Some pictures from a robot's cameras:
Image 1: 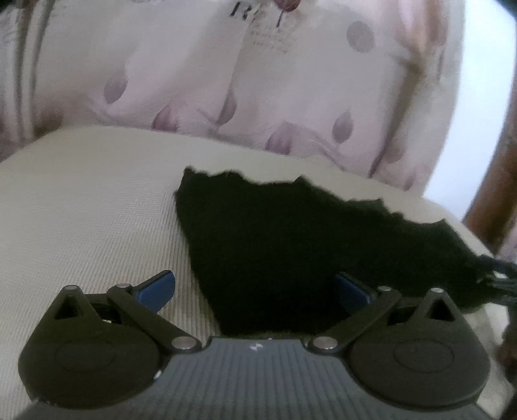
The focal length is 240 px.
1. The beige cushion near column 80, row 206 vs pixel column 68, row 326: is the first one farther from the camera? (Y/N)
Y.
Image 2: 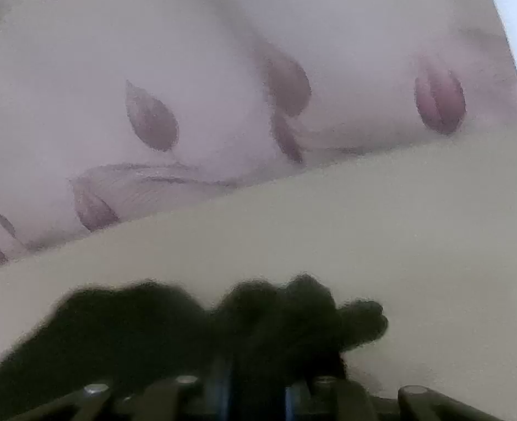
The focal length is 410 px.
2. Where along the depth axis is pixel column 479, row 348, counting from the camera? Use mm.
182mm.
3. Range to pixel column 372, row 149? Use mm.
407mm.
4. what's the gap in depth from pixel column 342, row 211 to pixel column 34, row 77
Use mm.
88mm.
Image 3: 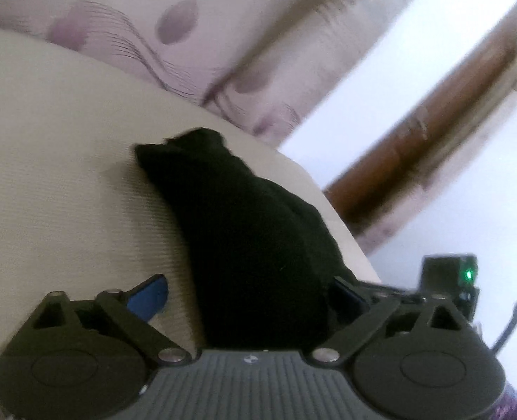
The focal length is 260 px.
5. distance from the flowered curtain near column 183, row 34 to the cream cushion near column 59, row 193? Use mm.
325mm.
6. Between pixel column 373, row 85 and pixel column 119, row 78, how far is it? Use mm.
663mm.
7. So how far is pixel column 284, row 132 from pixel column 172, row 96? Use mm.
295mm.
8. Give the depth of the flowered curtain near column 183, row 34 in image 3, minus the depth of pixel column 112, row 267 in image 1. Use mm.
139mm.
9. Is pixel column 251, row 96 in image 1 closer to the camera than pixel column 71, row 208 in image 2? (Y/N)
Y.
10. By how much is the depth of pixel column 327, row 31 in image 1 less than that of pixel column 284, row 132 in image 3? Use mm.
220mm.
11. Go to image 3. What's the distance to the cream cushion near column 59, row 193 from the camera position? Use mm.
120mm.
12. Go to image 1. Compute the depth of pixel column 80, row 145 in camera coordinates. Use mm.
351mm.
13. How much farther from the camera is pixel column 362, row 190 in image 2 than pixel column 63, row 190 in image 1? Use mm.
117mm.
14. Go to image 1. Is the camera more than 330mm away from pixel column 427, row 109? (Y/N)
Y.
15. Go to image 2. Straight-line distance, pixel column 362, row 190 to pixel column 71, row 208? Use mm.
386mm.
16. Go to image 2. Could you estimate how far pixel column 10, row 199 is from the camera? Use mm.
517mm.
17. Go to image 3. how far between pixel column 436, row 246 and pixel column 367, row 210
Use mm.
614mm.
